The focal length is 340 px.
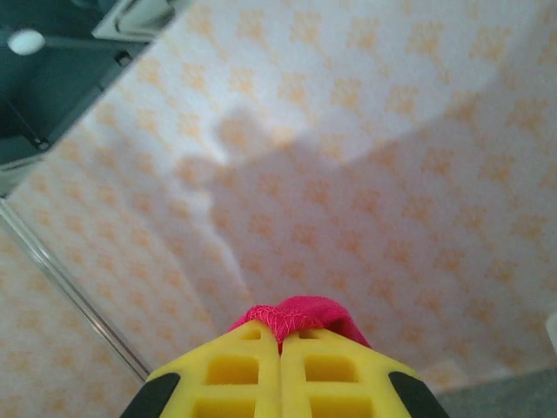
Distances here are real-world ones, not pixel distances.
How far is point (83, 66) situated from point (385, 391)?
156.32 inches

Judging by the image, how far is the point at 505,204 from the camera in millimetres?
581

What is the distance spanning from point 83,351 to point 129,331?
0.113 metres

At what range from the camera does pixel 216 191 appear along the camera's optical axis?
0.711 meters

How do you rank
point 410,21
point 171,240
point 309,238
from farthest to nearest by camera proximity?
point 171,240 > point 309,238 > point 410,21

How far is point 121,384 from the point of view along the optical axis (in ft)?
2.981

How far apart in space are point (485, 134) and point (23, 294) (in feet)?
3.462

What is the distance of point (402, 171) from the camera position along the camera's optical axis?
0.604 m

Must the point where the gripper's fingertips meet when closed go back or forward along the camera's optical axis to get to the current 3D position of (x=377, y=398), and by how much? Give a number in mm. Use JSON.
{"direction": "back", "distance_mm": 37}

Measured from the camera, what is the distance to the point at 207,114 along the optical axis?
0.652 metres

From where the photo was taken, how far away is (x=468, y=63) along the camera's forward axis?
0.521 metres

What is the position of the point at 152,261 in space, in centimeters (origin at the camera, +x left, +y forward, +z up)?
(31.4, 82.3, -13.5)

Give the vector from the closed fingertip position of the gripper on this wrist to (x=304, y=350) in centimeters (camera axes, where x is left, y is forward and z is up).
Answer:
(-0.4, -2.1, 0.5)

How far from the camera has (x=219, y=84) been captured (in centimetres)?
62.3

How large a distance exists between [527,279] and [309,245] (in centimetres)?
40.6

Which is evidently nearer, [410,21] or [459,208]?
[410,21]

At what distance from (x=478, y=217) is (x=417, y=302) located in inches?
8.29

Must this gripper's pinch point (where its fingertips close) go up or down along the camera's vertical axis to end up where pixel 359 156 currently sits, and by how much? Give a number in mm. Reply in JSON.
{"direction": "up", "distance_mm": 125}

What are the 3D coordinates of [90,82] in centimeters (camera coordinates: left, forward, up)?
(187.2, 328.6, 120.7)

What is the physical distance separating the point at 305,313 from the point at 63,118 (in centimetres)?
422.3

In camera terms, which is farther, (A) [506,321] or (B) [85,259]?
(B) [85,259]

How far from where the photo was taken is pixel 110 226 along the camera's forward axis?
81.5 cm

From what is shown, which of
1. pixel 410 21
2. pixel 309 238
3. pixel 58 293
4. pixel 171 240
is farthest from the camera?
pixel 58 293

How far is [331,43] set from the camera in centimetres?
55.7

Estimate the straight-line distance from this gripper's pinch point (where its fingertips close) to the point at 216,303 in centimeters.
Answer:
77.1

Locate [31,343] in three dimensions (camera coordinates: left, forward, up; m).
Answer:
(0.588, 0.792, -0.323)
